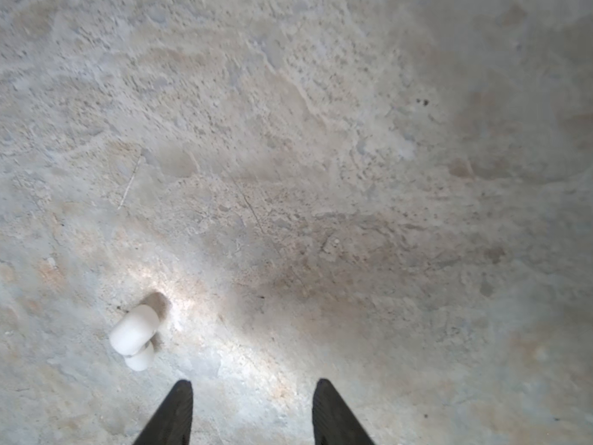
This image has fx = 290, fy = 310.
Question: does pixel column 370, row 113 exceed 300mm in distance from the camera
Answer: nope

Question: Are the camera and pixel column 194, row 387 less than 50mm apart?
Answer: nope

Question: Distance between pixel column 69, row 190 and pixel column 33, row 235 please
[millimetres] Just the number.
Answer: 28

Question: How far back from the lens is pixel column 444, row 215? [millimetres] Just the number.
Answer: 125

